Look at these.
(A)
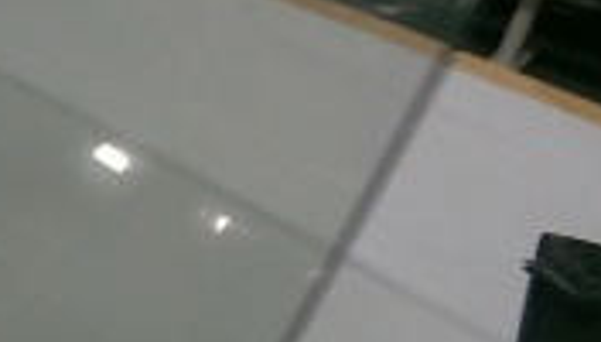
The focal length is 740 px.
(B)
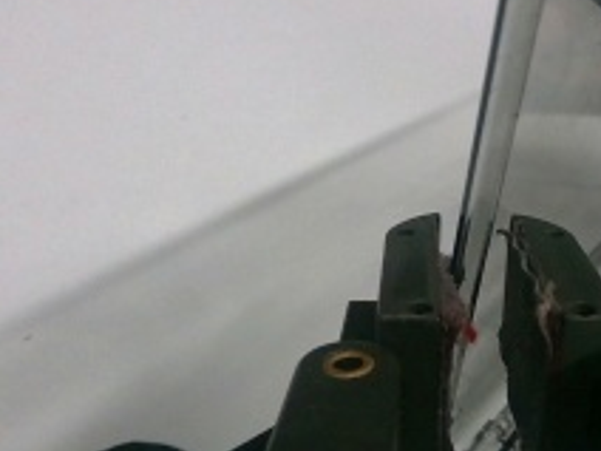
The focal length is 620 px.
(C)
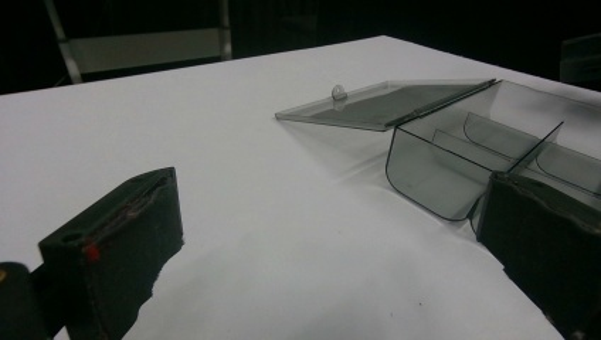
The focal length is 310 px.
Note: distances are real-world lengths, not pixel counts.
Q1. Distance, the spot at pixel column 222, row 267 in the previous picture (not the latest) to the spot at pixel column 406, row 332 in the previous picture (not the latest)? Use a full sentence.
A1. Going straight from the spot at pixel column 222, row 267 in the previous picture (not the latest) to the spot at pixel column 406, row 332 in the previous picture (not the latest) covers 14 cm.

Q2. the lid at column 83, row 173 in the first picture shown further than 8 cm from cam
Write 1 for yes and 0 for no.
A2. 1

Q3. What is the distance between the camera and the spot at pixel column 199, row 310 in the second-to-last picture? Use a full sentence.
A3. The spot at pixel column 199, row 310 in the second-to-last picture lies at roughly 20 cm from the camera.

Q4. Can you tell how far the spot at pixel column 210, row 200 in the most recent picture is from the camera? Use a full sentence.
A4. The z-distance from the camera to the spot at pixel column 210, row 200 in the most recent picture is 19 cm.

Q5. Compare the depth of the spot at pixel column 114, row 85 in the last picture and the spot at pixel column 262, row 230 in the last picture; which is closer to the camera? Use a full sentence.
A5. Comparing the spot at pixel column 114, row 85 in the last picture and the spot at pixel column 262, row 230 in the last picture, the smaller distance from the camera belongs to the spot at pixel column 262, row 230 in the last picture.

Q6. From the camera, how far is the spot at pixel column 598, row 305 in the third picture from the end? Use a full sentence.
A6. Along the camera's viewing axis, the spot at pixel column 598, row 305 in the third picture from the end is 9 cm out.

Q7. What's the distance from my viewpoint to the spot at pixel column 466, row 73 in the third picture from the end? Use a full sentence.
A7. The photo places the spot at pixel column 466, row 73 in the third picture from the end at a depth of 39 cm.

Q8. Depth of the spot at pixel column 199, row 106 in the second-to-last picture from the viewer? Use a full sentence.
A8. Relative to the camera, the spot at pixel column 199, row 106 in the second-to-last picture sits at a depth of 26 cm.

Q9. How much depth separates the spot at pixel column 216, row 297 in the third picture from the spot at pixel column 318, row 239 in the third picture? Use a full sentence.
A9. The camera's distance to the spot at pixel column 318, row 239 in the third picture is greater than its distance to the spot at pixel column 216, row 297 in the third picture by 3 cm.

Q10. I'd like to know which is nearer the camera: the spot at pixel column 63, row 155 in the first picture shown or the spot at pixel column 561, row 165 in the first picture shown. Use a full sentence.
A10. Looking at the spot at pixel column 63, row 155 in the first picture shown and the spot at pixel column 561, row 165 in the first picture shown, the camera sits closer to the spot at pixel column 63, row 155 in the first picture shown.

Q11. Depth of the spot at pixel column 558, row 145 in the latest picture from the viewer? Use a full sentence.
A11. The camera is separated from the spot at pixel column 558, row 145 in the latest picture by 27 cm.

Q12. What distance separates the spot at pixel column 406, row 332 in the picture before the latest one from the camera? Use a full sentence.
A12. The distance from the camera to the spot at pixel column 406, row 332 in the picture before the latest one comes out to 8 cm.

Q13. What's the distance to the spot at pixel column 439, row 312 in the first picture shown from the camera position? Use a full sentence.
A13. The camera sees the spot at pixel column 439, row 312 in the first picture shown at a depth of 26 cm.

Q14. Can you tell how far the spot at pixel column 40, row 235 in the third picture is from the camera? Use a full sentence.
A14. Looking through the camera, the spot at pixel column 40, row 235 in the third picture is about 16 cm away.

